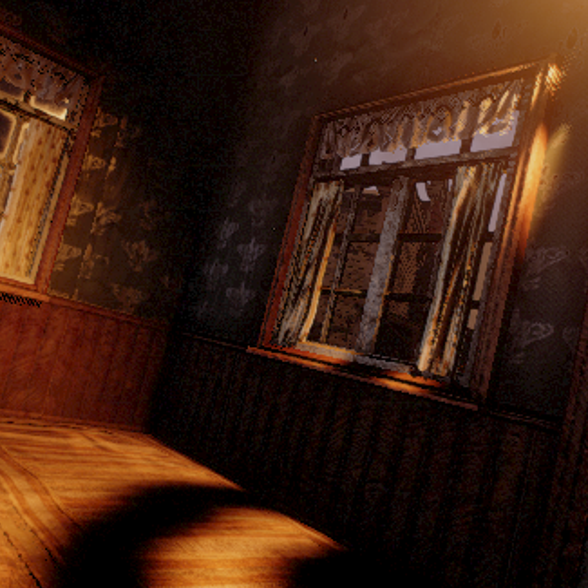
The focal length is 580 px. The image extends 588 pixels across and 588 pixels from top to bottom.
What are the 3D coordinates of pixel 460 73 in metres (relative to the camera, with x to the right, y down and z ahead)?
(0.87, -1.18, 3.20)

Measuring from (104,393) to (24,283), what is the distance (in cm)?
101

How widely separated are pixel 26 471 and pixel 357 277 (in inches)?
641

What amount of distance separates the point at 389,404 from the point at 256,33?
3.45 m

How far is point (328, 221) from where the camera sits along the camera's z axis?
3565mm

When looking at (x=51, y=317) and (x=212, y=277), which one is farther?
(x=212, y=277)

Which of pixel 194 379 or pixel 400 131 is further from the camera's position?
pixel 194 379

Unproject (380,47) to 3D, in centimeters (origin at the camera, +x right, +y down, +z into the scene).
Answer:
(53, -155, 370)

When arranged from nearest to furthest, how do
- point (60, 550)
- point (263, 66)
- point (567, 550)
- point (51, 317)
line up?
point (60, 550) → point (567, 550) → point (51, 317) → point (263, 66)

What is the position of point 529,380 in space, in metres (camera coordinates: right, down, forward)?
(0.97, 0.36, 2.53)

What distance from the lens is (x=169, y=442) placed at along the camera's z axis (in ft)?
13.8

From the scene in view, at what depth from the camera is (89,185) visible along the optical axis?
4024mm

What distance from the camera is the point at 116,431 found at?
161 inches

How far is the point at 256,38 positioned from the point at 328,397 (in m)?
3.20

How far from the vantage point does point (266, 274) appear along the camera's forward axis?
3954mm

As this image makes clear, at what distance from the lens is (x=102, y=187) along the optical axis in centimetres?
409

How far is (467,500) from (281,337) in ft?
4.79

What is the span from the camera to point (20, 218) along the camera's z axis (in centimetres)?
367

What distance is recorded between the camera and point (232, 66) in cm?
477

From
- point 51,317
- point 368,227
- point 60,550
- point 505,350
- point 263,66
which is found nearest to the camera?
point 60,550

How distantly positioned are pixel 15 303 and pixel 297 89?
2492mm

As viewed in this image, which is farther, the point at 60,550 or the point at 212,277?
the point at 212,277

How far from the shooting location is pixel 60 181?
3836 mm
